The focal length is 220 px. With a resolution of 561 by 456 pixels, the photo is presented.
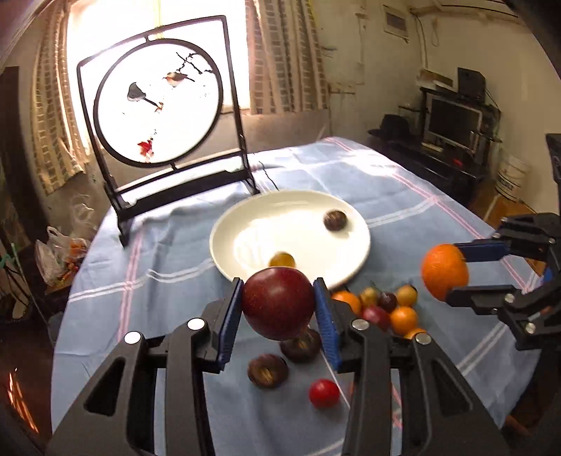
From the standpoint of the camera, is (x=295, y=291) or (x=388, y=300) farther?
(x=388, y=300)

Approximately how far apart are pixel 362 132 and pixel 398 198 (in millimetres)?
1046

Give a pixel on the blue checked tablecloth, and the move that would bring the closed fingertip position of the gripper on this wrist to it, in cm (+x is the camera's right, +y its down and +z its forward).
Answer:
[168, 246], offset (-21.3, -0.4, 25.6)

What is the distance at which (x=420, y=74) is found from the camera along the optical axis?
0.945 metres

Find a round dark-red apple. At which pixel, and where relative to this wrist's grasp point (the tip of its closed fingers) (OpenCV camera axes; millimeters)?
(278, 302), offset (1, 0, -31)

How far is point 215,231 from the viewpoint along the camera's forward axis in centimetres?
35.4

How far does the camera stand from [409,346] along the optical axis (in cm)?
6.4

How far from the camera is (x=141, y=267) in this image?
34.2 centimetres

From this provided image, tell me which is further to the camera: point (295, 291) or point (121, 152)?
point (121, 152)

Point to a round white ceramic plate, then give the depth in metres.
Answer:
[245, 221], 0.404 metres

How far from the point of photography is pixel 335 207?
0.399m

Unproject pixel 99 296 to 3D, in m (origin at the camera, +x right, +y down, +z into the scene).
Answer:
(-0.329, 0.122, 0.282)

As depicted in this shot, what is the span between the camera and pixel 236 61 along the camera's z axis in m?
0.871

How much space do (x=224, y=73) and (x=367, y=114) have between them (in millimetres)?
1183

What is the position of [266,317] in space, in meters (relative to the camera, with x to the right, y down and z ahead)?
(-0.005, 0.042, 0.099)

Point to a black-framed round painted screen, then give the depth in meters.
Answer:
(158, 102), 0.347 meters

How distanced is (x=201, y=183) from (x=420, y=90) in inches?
68.57

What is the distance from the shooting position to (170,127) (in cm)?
39.3

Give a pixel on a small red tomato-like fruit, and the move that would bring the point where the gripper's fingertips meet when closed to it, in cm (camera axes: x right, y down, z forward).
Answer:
(323, 393), offset (4.4, 11.7, 2.5)

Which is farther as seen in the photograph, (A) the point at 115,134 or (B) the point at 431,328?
(A) the point at 115,134

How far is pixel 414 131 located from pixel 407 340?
1673mm

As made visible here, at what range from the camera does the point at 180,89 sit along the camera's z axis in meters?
0.357
